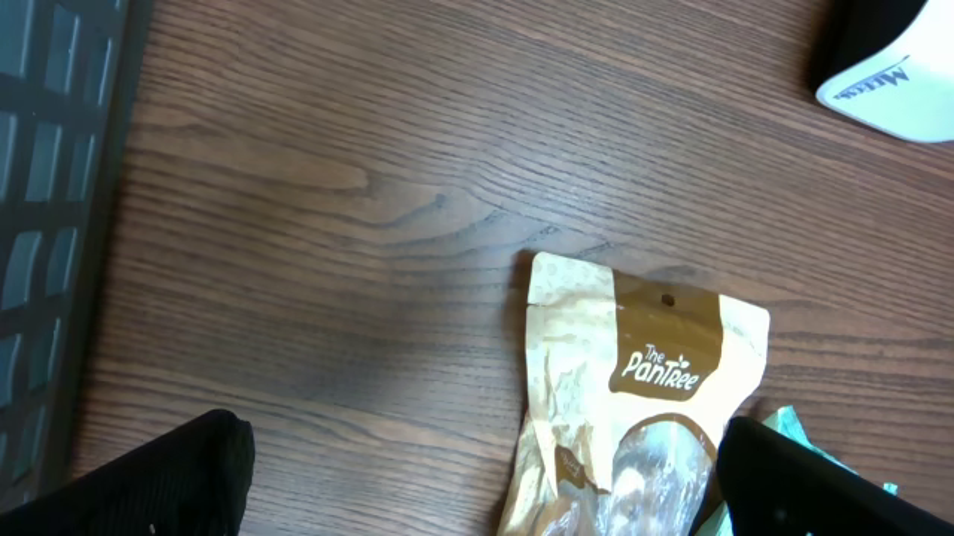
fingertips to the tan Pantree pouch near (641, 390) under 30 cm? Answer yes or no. yes
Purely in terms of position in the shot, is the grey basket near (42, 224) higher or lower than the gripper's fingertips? higher
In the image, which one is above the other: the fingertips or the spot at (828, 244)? the spot at (828, 244)
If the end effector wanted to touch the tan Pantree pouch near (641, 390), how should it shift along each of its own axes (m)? right: 0.081, then down: 0.088, then forward: 0.119
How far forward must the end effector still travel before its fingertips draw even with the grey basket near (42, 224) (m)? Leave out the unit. 0.082
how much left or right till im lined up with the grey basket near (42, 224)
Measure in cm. left: 14.8
